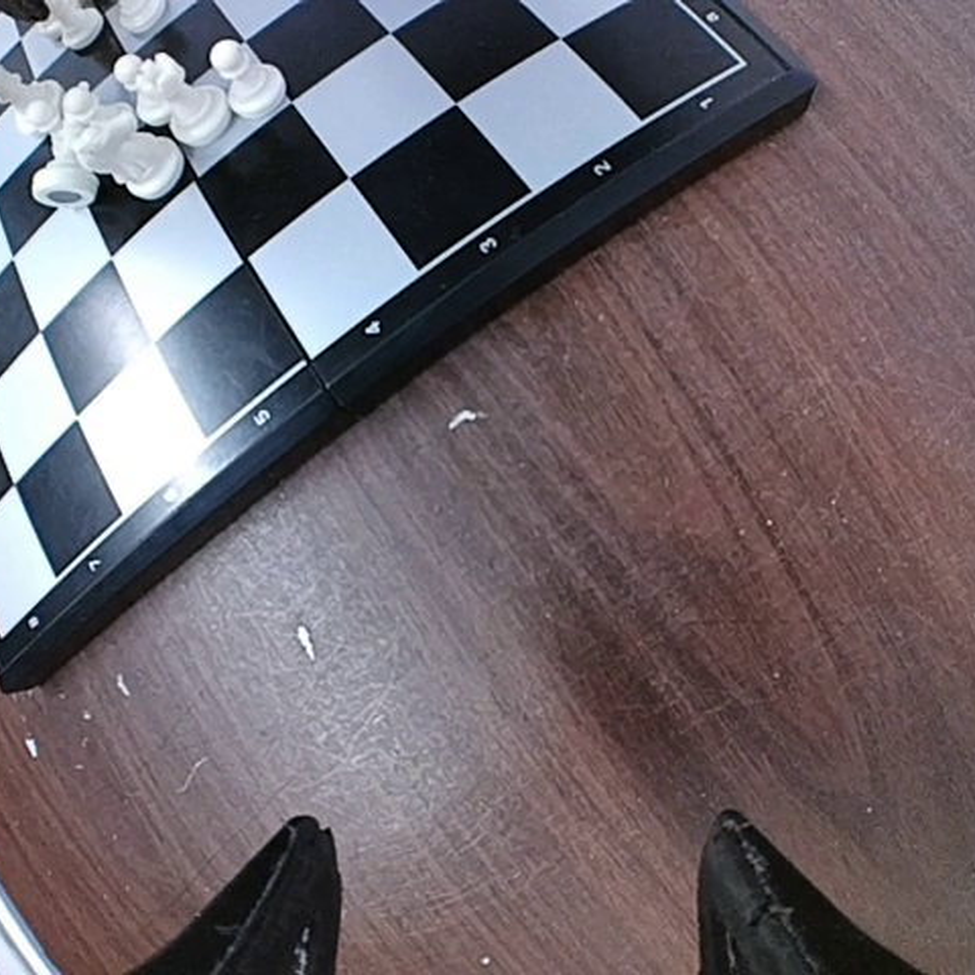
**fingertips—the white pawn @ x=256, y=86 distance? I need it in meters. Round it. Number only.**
0.18

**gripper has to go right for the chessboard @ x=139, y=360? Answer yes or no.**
No

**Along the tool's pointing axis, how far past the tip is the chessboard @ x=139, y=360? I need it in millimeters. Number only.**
95

